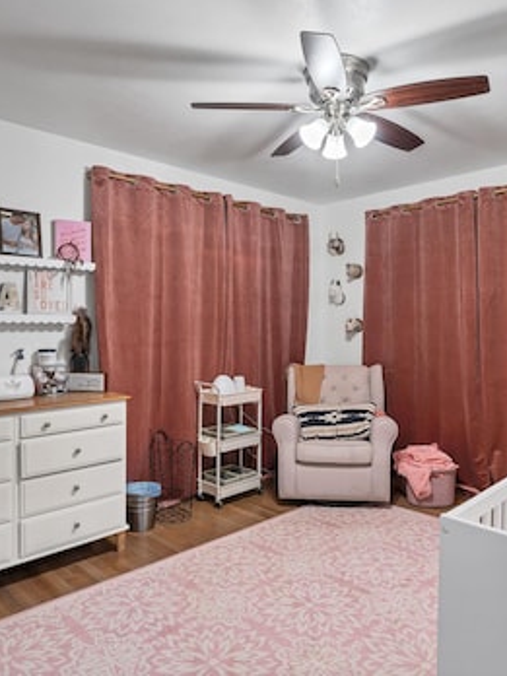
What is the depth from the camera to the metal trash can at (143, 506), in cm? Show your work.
Edges: (143, 480), (143, 532)
Real size across the view ≈ 30.3 cm
Size in the image = 532 − 480 = 52 px
Focal length ≈ 530 px
Distance from the camera = focal length × real size ÷ size in the image = 530 × 30.3 ÷ 52 = 308.8 cm
